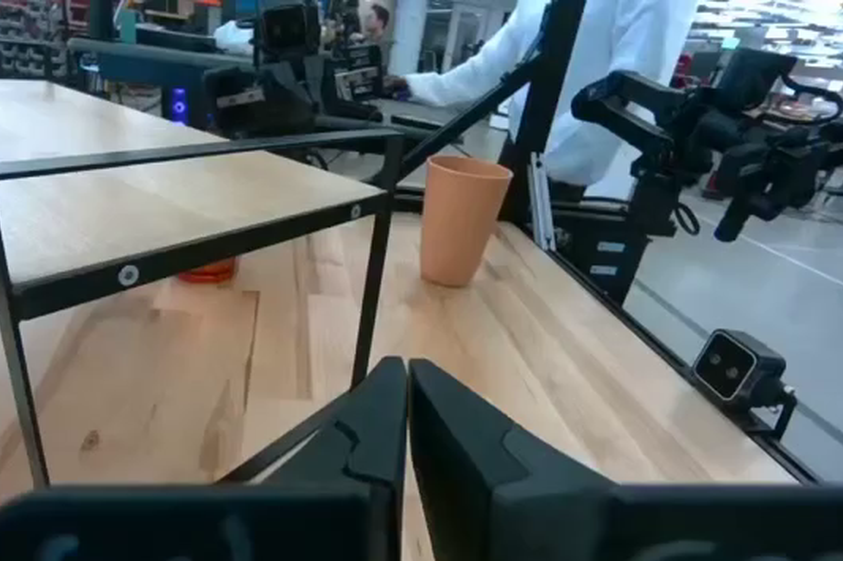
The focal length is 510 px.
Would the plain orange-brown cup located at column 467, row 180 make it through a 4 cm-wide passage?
No.

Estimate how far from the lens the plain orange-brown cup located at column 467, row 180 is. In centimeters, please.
About 49.7 cm.

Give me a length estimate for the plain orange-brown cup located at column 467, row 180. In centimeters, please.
About 14.1 cm.

